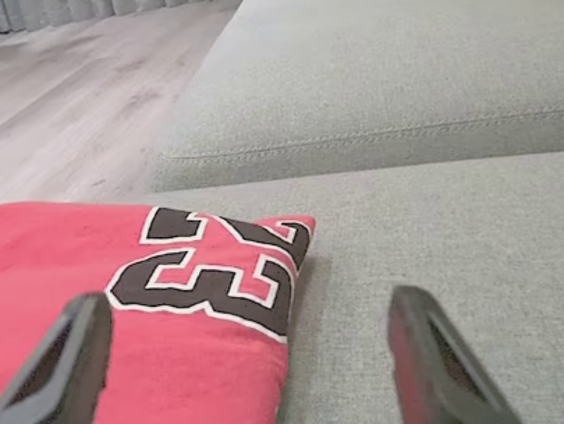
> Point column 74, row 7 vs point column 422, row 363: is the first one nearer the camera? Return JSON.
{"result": false}
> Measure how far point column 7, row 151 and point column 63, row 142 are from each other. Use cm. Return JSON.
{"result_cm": 16.7}
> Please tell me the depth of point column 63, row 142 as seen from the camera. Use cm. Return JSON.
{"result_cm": 186.2}
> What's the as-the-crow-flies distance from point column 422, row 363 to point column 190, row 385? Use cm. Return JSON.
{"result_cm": 13.8}
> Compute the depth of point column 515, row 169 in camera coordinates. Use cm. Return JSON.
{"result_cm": 41.3}
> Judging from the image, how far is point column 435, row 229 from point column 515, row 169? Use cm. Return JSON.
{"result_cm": 9.9}
